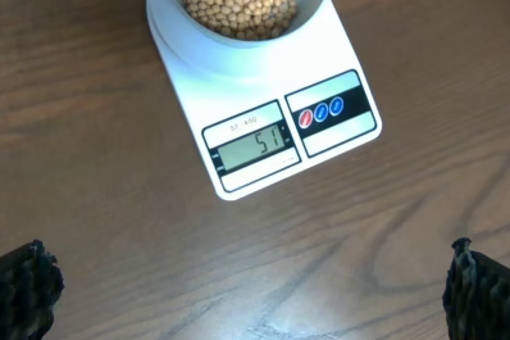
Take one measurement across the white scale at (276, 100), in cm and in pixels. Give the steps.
Real size ≈ 15.0 cm
Edge pixels: (175, 89), (340, 22)
Apparent size = √((340 - 175)² + (89 - 22)²) = 178 px
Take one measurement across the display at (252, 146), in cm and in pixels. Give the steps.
Real size ≈ 5.2 cm
Edge pixels: (222, 159), (281, 135)
Apparent size = √((281 - 222)² + (159 - 135)²) = 64 px
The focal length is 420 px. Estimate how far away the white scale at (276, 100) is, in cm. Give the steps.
Depth = focal length · real size / apparent size = 420 · 15.0 / 178 = 35.4 cm
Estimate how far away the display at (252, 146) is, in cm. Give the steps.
Depth = focal length · real size / apparent size = 420 · 5.2 / 64 = 34.1 cm
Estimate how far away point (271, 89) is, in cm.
33.9
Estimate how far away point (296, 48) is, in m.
0.345
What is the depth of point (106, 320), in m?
0.316
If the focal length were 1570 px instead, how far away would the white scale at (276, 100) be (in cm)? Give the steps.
Depth = focal length · real size / apparent size = 1570 · 15.0 / 178 = 132.3 cm
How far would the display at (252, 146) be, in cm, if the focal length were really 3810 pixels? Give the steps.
Depth = focal length · real size / apparent size = 3810 · 5.2 / 64 = 309.6 cm
